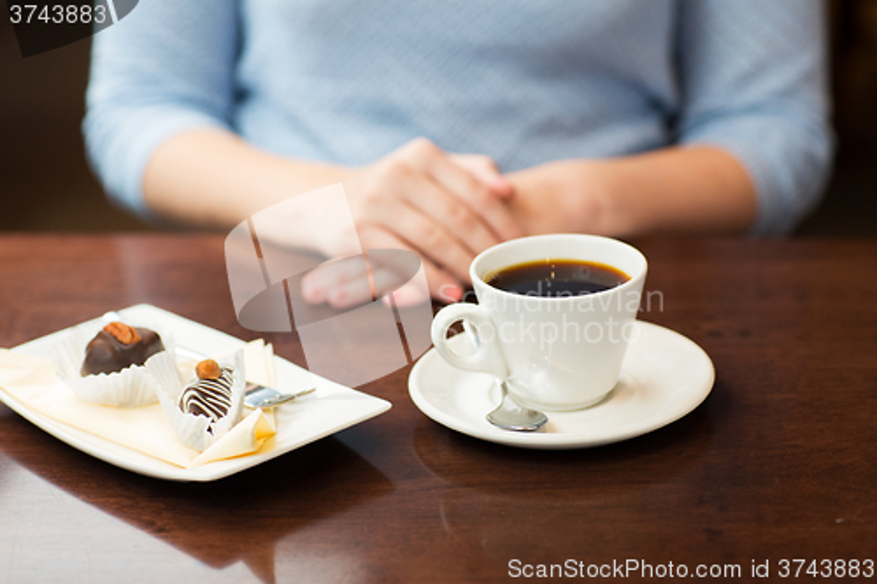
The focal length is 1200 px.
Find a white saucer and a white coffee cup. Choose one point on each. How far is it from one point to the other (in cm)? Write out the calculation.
White saucer: at (616, 418), depth ≈ 58.7 cm
White coffee cup: at (548, 325), depth ≈ 57.1 cm
Difference across the image ≈ 5.8 cm
Depth difference = 58.7 − 57.1 = 1.6 cm
Distance = √(difference across the image² + depth difference²) = √(5.8² + 1.6²) = 6.0 cm
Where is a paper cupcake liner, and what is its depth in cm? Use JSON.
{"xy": [106, 383], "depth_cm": 57.6}
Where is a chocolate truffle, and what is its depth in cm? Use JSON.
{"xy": [120, 348], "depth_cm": 59.7}
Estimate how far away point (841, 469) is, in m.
0.542
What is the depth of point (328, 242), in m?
0.808
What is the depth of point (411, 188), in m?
0.800
